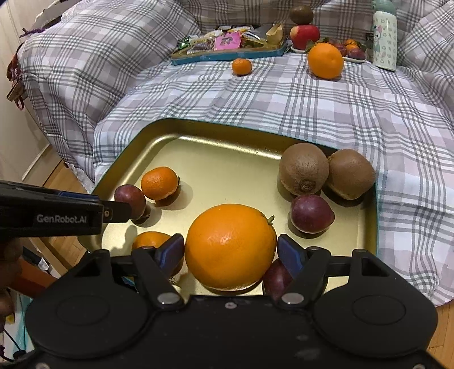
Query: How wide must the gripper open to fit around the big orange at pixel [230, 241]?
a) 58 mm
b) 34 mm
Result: a
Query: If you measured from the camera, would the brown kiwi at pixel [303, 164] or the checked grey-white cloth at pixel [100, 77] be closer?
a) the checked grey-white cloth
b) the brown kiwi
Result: b
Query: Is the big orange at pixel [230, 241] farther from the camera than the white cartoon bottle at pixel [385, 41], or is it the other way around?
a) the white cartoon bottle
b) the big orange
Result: a
